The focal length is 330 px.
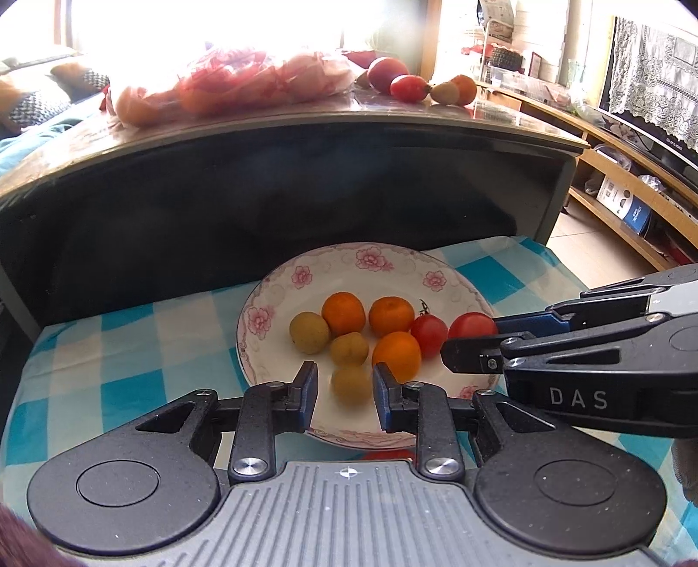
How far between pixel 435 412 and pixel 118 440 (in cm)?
8.5

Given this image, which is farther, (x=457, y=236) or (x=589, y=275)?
(x=589, y=275)

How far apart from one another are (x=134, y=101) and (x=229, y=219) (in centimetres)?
12.2

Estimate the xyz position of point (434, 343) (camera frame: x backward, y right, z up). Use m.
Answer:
(-0.223, 0.060, -0.034)

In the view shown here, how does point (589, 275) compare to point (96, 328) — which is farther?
point (589, 275)

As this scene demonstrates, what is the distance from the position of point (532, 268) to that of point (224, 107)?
1.105ft

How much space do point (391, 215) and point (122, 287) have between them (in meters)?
0.252

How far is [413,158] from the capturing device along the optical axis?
253 mm

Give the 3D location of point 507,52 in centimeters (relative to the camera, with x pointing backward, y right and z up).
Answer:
(-124.3, 85.5, 131.4)

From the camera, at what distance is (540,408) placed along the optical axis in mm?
87

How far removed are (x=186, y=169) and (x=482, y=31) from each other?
79.37 inches

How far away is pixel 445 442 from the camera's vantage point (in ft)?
0.222

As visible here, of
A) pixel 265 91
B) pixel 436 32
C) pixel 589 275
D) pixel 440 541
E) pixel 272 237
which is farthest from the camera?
pixel 436 32

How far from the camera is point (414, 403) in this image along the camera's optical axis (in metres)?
0.107

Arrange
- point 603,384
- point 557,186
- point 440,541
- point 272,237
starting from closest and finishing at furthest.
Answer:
point 440,541, point 603,384, point 272,237, point 557,186

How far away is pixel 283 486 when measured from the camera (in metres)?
0.052

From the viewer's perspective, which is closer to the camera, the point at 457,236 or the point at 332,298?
the point at 332,298

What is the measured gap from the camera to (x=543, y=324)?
0.486 ft

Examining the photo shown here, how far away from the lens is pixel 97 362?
20.6 cm

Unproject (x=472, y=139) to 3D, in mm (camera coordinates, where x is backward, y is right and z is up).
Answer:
(-249, 107, 136)

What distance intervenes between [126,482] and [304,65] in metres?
0.268

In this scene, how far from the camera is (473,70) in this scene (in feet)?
5.020

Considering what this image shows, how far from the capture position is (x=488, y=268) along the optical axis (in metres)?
0.325
